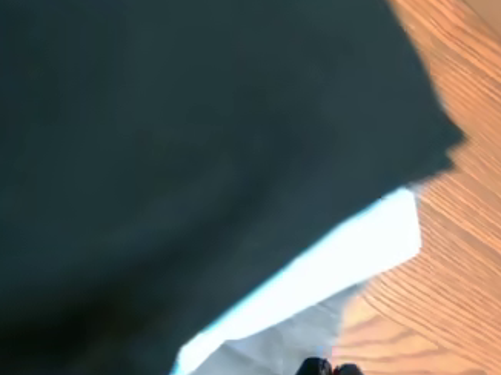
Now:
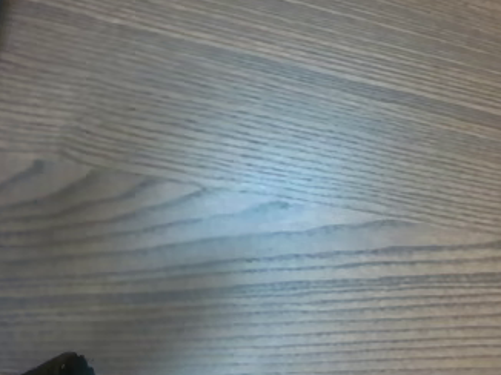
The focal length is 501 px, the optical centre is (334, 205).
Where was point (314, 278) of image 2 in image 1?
out of view
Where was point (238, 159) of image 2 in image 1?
[467, 329]
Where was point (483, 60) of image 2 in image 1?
out of view
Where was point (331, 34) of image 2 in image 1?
out of view
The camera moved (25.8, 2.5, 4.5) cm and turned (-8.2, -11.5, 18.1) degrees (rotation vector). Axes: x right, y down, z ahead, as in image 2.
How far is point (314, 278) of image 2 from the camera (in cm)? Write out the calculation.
Same point in image 1: out of view, so can't triangulate
Estimated depth ≈ 33.7 cm
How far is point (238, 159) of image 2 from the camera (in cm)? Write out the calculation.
Same point in image 1: (467, 329)
Lens distortion: small
Without the rotation = (467, 329) rotated by (8.2, 11.5, -18.1) degrees = (601, 197)
Shift in x = 601 - 238 = 363 px
Pixels from centre = 601 - 334 = 267 px
Depth = (focal length * move right - pixels from centre * move ahead) / shift = (501 * 25.8 - 267 * 4.5) / 363 = (12925.8 - 1201.5) / 363 = 11724.3 / 363 = 32.3 cm
